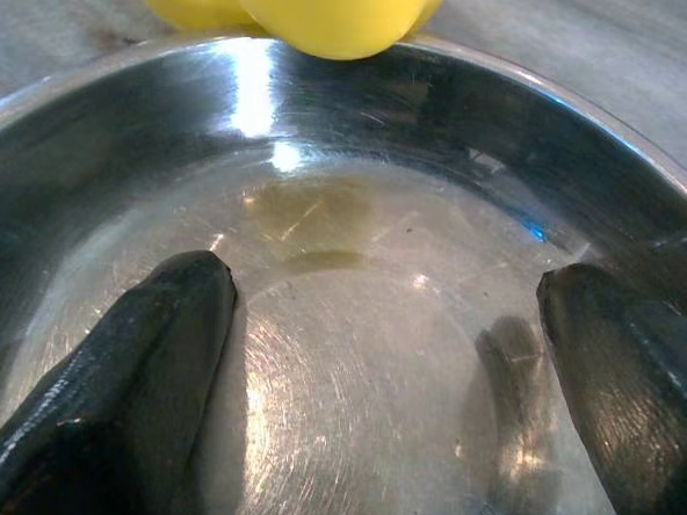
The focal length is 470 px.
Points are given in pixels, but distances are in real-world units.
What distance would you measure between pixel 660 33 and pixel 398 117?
13.1cm

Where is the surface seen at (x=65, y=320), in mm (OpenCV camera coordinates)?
(-58, 13, 99)

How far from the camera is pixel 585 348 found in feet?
0.26

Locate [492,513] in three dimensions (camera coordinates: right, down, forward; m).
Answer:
(0.028, 0.048, 0.088)

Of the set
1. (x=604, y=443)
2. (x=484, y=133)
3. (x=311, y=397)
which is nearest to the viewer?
(x=604, y=443)

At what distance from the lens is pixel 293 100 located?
0.12 meters

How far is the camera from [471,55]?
11.3 cm

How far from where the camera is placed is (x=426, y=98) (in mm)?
121

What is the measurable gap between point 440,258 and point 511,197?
2.5 centimetres

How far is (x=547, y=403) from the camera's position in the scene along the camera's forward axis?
95 millimetres

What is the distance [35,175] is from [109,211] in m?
0.02

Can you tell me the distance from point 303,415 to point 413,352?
0.03 metres

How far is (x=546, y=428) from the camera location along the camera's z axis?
0.306ft

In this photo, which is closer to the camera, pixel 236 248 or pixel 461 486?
pixel 461 486

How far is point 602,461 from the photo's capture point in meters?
0.07

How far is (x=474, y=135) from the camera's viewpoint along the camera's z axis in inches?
4.82

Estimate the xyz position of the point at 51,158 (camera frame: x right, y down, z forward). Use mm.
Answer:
(-57, -19, 93)

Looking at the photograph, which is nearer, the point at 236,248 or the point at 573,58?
the point at 236,248

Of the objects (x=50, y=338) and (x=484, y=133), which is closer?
(x=50, y=338)

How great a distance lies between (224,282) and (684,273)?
9.6cm

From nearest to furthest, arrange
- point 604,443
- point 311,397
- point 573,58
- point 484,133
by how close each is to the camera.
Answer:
1. point 604,443
2. point 311,397
3. point 484,133
4. point 573,58

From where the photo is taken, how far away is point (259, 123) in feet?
0.39

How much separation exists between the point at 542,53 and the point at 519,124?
2.73 inches
